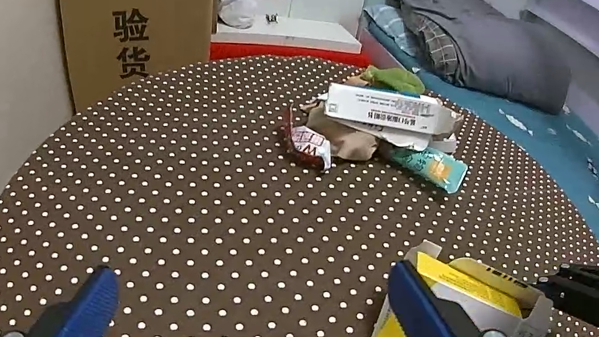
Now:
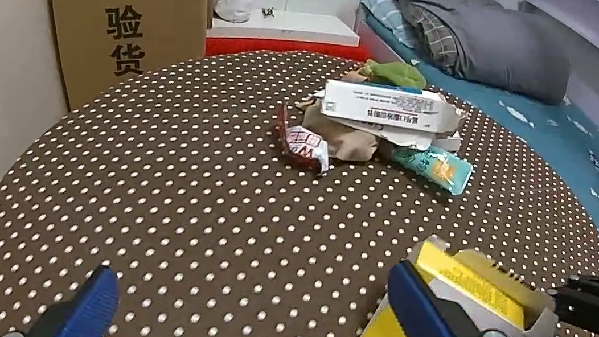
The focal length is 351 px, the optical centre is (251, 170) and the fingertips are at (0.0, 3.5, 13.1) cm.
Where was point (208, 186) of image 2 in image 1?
[212, 184]
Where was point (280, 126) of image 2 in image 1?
[286, 126]
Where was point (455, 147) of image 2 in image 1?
[451, 149]
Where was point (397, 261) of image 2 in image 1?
[395, 254]
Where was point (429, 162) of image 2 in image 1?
[426, 162]
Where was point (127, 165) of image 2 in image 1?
[129, 166]
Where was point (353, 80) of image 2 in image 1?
[355, 84]
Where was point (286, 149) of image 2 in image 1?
[291, 148]
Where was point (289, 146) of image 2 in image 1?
[294, 145]
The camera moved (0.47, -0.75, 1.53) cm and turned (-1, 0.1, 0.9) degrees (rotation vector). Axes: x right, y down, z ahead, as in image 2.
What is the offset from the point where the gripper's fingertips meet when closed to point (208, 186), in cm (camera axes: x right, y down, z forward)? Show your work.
In image 1: (212, 184)
Lens distortion: small
Without the rotation = (212, 184) rotated by (1, -0.1, -0.9) degrees = (212, 178)
Parallax in y = 178 - 186 = -8 px, too small to triangulate
Depth by eye ≈ 24.0 cm
Right of the camera = (x - centre x) · depth / focal length = (208 - 251) · 24.0 / 351 = -2.9 cm
Down from the camera = (y - centre y) · depth / focal length = (186 - 170) · 24.0 / 351 = 1.1 cm
From the fingertips = (right, down, depth) - fingertips = (-2.9, 1.1, 24.0) - (0.0, 3.5, 13.1) = (-2.9, -2.4, 10.9) cm
Is that point where the fingertips would close? no
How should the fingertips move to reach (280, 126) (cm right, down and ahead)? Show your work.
In image 1: (286, 126)
Lens distortion: small
Without the rotation = (286, 126) rotated by (1, -0.1, -0.9) degrees = (285, 119)
Parallax in y = 119 - 126 = -7 px, too small to triangulate
Depth by eye ≈ 28.6 cm
Right of the camera = (x - centre x) · depth / focal length = (280 - 251) · 28.6 / 351 = 2.4 cm
Down from the camera = (y - centre y) · depth / focal length = (126 - 170) · 28.6 / 351 = -3.6 cm
From the fingertips = (right, down, depth) - fingertips = (2.4, -3.6, 28.6) - (0.0, 3.5, 13.1) = (2.4, -7.1, 15.5) cm
Is that point where the fingertips would close? no
